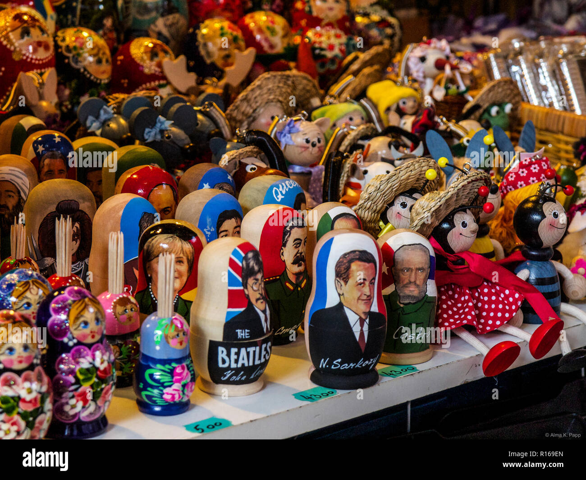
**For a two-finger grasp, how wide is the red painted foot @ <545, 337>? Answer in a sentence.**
The true width of the red painted foot @ <545, 337> is 0.023 m.

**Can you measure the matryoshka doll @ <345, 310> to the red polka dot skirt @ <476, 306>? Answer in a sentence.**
The actual distance between the matryoshka doll @ <345, 310> and the red polka dot skirt @ <476, 306> is close to 0.191 m.

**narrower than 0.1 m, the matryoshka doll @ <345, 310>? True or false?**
true

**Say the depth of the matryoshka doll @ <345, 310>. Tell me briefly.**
The scene depth at the matryoshka doll @ <345, 310> is 0.929 m.

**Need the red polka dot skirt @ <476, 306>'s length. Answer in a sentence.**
The real-world length of the red polka dot skirt @ <476, 306> comes to approximately 0.084 m.

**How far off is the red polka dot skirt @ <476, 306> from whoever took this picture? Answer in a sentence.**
The depth of the red polka dot skirt @ <476, 306> is 1.064 m.

